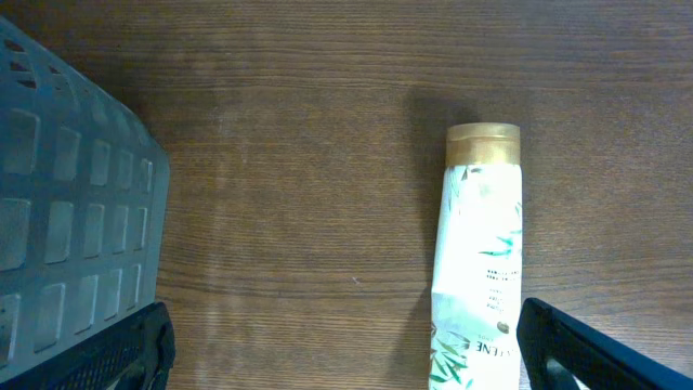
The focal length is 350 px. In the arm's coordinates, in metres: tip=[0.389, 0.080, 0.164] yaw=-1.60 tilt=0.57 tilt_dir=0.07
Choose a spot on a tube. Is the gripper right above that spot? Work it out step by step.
Tube: pixel (478, 271)
Where the gripper would land: (360, 265)
Error right in the image ≈ 0.081 m
Error up in the image ≈ -0.001 m
Image right, in the arm's axes = (cos(yaw), sin(yaw)) = (cos(-1.60), sin(-1.60)) = (-0.029, -1.000)
Image up, in the arm's axes = (-sin(yaw), cos(yaw)) = (1.000, -0.029)
Move = error right · image right + error up · image up = 0.081 · (-0.029, -1.000) + (-0.001) · (1.000, -0.029) = (-0.003, -0.081) m
New position = tip + move = (0.389, 0.080) + (-0.003, -0.081) = (0.386, -0.001) m
Distance to move = √((-0.003)² + (-0.081)²) = 0.081 m
Lined up (within 0.02 m)? 0.081 ≥ 0.02, so no
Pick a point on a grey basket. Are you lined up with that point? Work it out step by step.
Grey basket: pixel (85, 163)
Where the gripper would land: (360, 265)
Error right in the image ≈ -0.131 m
Error up in the image ≈ 0.056 m
Image right, in the arm's axes = (cos(yaw), sin(yaw)) = (cos(-1.60), sin(-1.60)) = (-0.029, -1.000)
Image up, in the arm's axes = (-sin(yaw), cos(yaw)) = (1.000, -0.029)
Move = error right · image right + error up · image up = -0.131 · (-0.029, -1.000) + 0.056 · (1.000, -0.029) = (0.060, 0.129) m
New position = tip + move = (0.389, 0.080) + (0.060, 0.129) = (0.449, 0.209) m
Distance to move = √(0.060² + 0.129²) = 0.142 m
Lined up (within 0.02 m)? 0.142 ≥ 0.02, so no
